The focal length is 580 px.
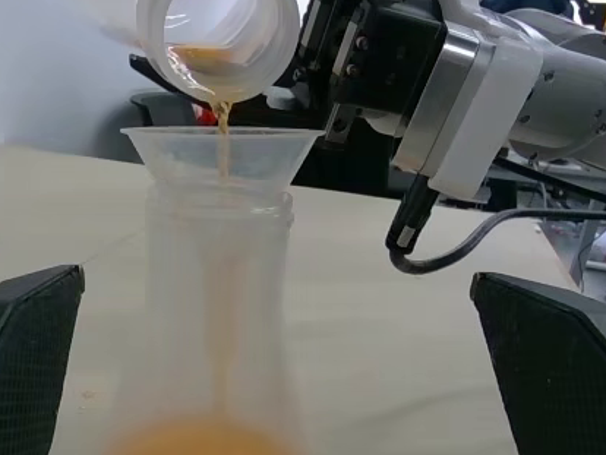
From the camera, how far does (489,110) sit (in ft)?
0.647

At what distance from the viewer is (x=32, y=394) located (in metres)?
0.072

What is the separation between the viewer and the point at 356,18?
19.2cm

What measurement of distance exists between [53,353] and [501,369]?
6.9cm

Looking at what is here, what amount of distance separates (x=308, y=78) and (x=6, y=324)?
16.8 centimetres

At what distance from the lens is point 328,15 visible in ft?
0.670

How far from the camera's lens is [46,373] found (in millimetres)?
78

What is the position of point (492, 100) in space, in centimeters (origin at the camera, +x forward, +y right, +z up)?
(19.6, 6.1, 4.1)

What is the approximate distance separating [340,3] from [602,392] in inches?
6.28

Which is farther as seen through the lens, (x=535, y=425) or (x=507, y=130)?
(x=507, y=130)

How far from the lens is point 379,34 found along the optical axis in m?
0.188

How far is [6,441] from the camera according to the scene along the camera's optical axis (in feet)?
0.211

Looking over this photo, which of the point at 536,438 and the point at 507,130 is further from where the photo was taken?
the point at 507,130

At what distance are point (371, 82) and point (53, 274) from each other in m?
0.133

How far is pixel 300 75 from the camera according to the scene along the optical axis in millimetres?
218

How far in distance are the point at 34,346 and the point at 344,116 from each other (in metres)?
0.147

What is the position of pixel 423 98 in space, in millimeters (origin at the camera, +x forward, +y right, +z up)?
(197, 39, 42)

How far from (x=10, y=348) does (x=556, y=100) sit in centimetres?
22.7

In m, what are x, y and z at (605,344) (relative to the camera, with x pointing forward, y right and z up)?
(0.072, 0.036, -0.014)

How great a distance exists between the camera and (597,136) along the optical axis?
0.856 ft
